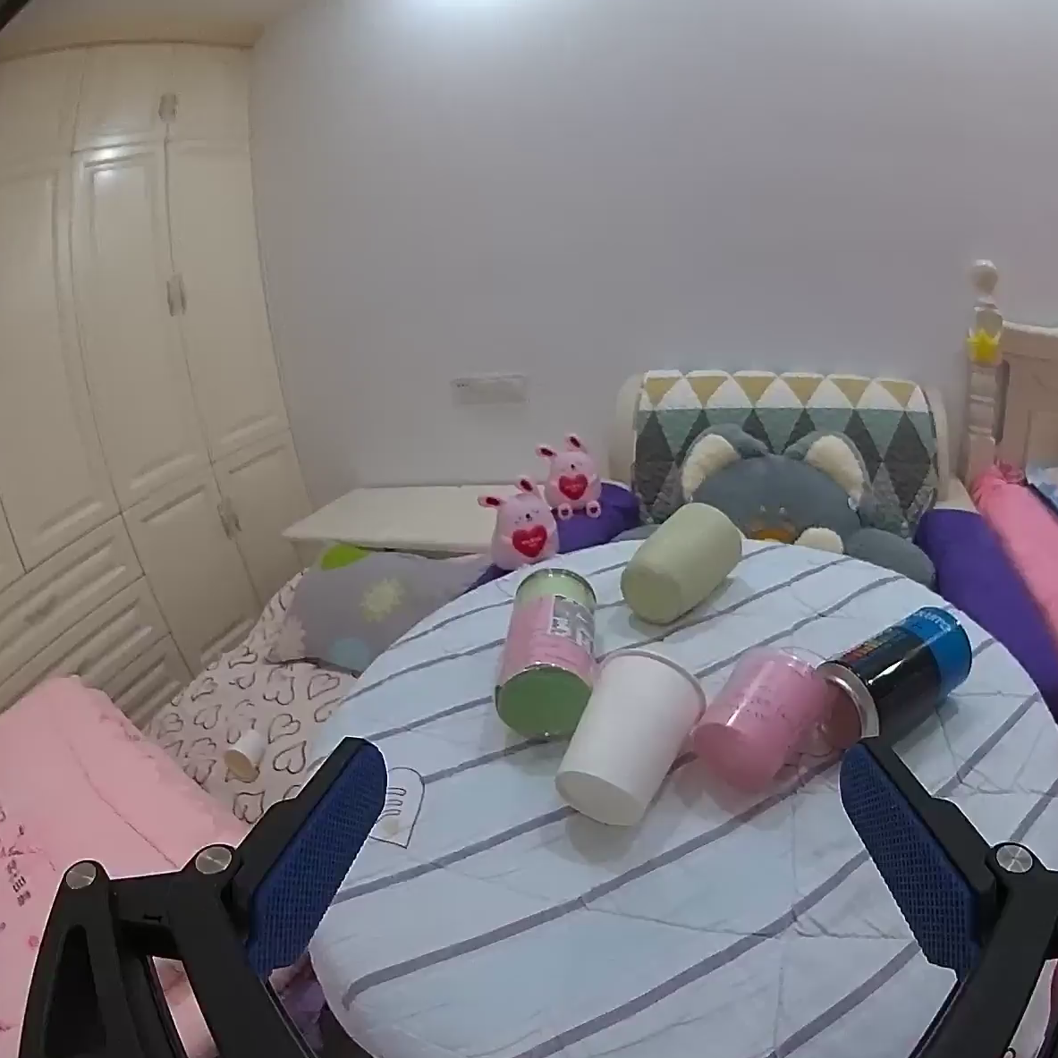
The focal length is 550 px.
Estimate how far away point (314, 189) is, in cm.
128.2
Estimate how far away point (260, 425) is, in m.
1.67
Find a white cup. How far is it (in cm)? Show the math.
Position in the image: (629, 735)
Edge pixels: (585, 815), (666, 660)
Size in pixels = √((666 - 585)² + (815 - 660)²) = 175 px
Real size ≈ 10.1 cm
Distance = focal length × real size / size in pixels = 550 × 10.1 / 175 = 31.7 cm
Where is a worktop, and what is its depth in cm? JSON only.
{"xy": [622, 979], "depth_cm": 20.8}
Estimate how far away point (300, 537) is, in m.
1.49
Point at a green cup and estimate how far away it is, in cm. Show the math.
Position in the image: (681, 561)
Edge pixels: (632, 614), (729, 517)
Size in pixels = √((729 - 632)² + (614 - 517)²) = 137 px
Real size ≈ 12.4 cm
Distance = focal length × real size / size in pixels = 550 × 12.4 / 137 = 49.8 cm
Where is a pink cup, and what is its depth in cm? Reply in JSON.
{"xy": [757, 720], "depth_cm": 29.0}
